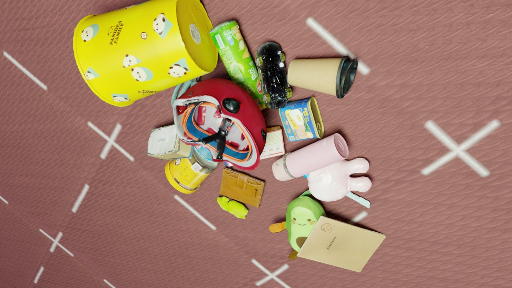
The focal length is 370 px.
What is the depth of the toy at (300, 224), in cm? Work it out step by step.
Endpoints: (325, 214), (288, 257)
Physical size ≈ 16.2 cm
Size in the image = √((325 - 288)² + (257 - 214)²) = 57 px
Depth = focal length · physical size / size in the image = 370 · 16.2 / 57 = 105.2 cm
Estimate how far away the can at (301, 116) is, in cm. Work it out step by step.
Endpoints: (296, 100), (306, 139)
Physical size ≈ 10.0 cm
Size in the image = √((306 - 296)² + (139 - 100)²) = 40 px
Depth = focal length · physical size / size in the image = 370 · 10.0 / 40 = 92.5 cm
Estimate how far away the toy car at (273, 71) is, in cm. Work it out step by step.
Endpoints: (267, 41), (280, 108)
Physical size ≈ 16.0 cm
Size in the image = √((280 - 267)² + (108 - 41)²) = 68 px
Depth = focal length · physical size / size in the image = 370 · 16.0 / 68 = 87.1 cm
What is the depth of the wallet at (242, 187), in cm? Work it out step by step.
Endpoints: (221, 180), (262, 195)
Physical size ≈ 12.9 cm
Size in the image = √((262 - 221)² + (195 - 180)²) = 44 px
Depth = focal length · physical size / size in the image = 370 · 12.9 / 44 = 108.5 cm
